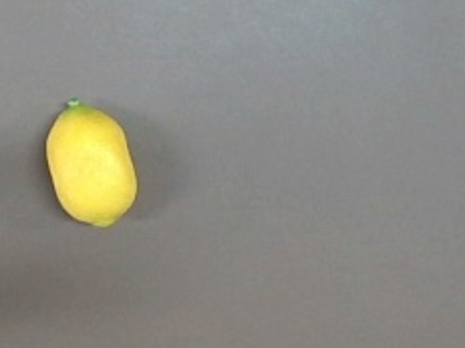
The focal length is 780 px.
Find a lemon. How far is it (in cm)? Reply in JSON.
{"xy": [89, 157], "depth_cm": 54.8}
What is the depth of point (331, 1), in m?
0.58
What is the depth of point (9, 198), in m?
0.61
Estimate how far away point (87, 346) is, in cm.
63.0
